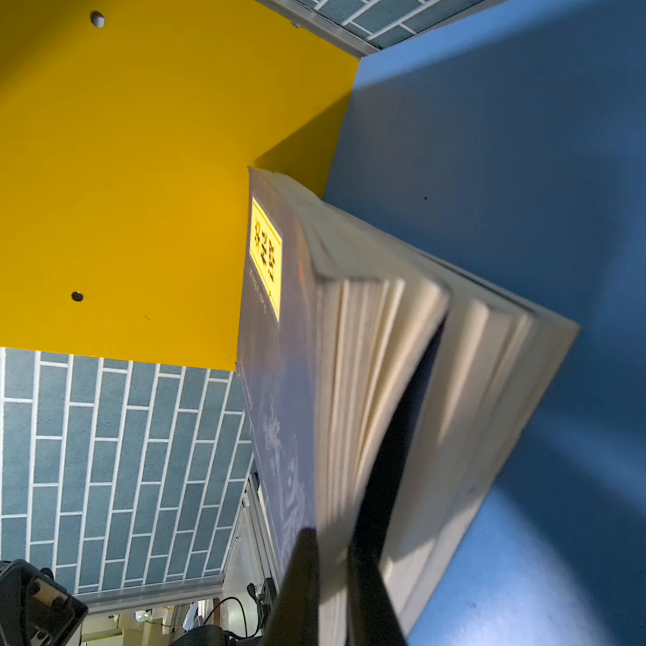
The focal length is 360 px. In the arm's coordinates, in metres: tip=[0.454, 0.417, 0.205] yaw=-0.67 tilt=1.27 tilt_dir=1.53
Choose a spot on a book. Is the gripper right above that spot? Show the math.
Book: pixel (399, 364)
Spot straight below the gripper: (419, 541)
Error right in the picture ≈ 0.040 m (measured in the arm's xy plane; from this camera angle, the point appears left of the landing spot)
Error up in the picture ≈ 0.033 m
Picture right, in the arm's axes = (cos(yaw), sin(yaw)) = (cos(-0.67), sin(-0.67)) = (0.784, -0.621)
Picture up, in the arm's axes = (-sin(yaw), cos(yaw)) = (0.621, 0.784)
Move = error right · picture right + error up · picture up = 0.040 · (0.784, -0.621) + 0.033 · (0.621, 0.784) = (0.052, 0.001) m
Target = tip + move = (0.454, 0.417) + (0.052, 0.001) = (0.506, 0.418) m
Distance to move = √(0.052² + 0.001²) = 0.052 m
Lined up (within 0.02 m)? 0.052 ≥ 0.02, so no
